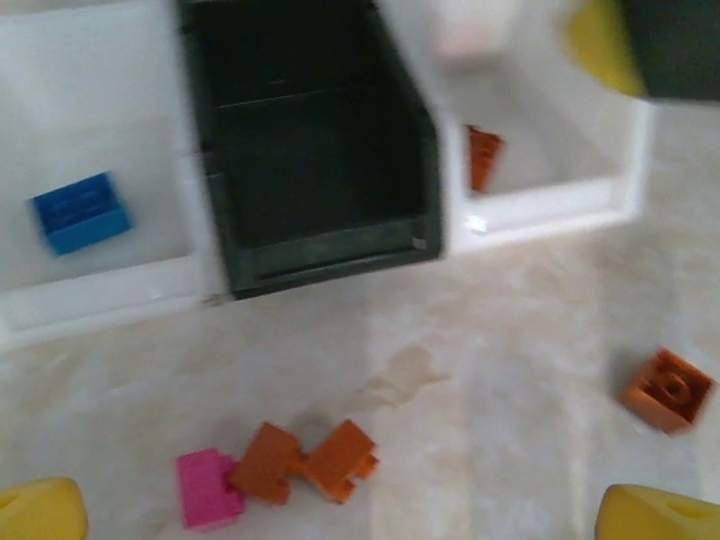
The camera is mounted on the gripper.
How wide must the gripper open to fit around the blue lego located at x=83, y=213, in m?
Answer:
0.045 m
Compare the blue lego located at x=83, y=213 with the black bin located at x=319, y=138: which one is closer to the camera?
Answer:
the blue lego
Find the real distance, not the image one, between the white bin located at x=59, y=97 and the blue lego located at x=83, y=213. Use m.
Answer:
0.091 m
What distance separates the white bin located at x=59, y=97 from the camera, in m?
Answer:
0.327 m
